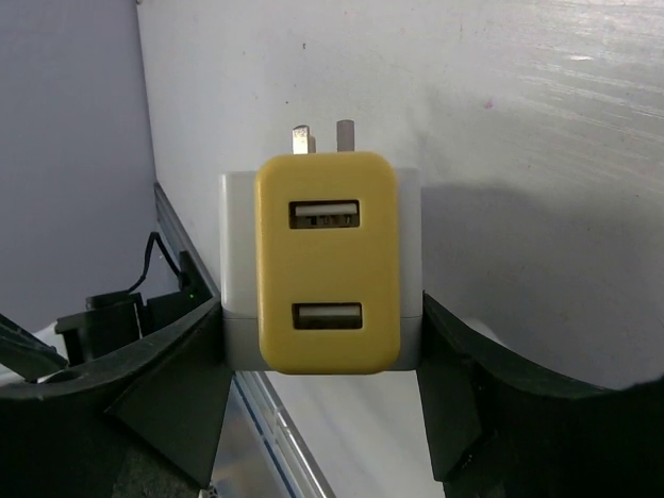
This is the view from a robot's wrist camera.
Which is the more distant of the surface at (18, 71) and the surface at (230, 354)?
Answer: The surface at (18, 71)
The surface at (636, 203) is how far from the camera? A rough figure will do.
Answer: 4 in
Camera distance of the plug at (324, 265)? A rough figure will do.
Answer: 4 in
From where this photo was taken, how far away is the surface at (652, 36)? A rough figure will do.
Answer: 3 in
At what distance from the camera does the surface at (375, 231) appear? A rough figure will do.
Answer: 4 in
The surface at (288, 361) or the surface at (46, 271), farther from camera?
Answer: The surface at (46, 271)
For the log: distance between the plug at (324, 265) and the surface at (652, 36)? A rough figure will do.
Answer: 3 in
